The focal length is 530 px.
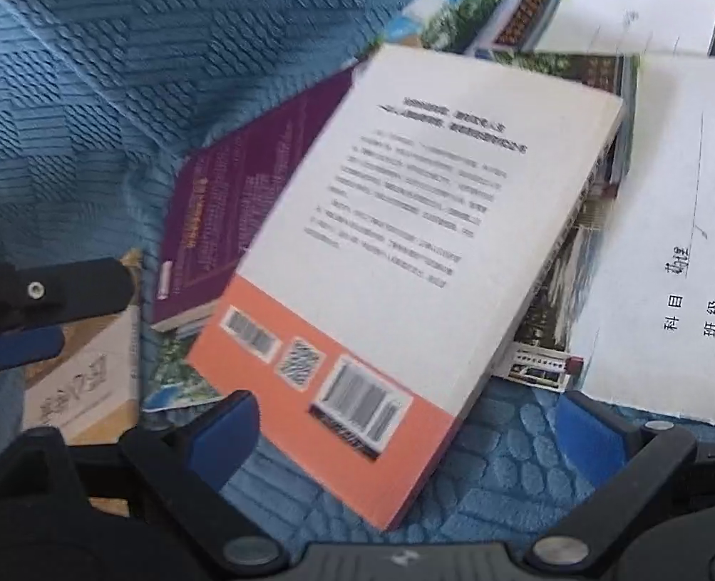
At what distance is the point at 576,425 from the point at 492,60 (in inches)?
8.41

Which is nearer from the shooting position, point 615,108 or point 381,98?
point 615,108

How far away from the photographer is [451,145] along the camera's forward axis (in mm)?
239

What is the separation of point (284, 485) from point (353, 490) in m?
0.041

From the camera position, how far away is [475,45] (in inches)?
10.70

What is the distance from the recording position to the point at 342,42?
1.142 ft

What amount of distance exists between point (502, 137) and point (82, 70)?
1.036ft

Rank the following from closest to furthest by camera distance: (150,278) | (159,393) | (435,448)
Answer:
(435,448)
(159,393)
(150,278)

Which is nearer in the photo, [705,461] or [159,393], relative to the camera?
[705,461]

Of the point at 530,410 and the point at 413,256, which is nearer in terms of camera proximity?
the point at 530,410

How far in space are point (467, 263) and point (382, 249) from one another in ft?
0.139

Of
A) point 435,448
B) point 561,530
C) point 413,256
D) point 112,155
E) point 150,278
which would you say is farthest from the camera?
point 112,155

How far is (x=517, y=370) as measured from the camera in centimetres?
19.2

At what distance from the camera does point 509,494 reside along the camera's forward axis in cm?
17.5

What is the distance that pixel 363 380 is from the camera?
221 millimetres

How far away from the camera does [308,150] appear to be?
11.89 inches

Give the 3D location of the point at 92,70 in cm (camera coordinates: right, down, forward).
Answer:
(-20.6, -16.4, 34.2)

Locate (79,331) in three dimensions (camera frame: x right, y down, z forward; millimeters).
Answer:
(-228, 34, 390)

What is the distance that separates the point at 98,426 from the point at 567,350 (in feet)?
0.985

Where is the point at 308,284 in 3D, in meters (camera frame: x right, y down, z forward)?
(-0.024, -0.003, 0.255)

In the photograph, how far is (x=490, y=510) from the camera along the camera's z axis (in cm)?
17.5

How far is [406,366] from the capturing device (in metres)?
0.214

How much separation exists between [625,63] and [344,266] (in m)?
0.166
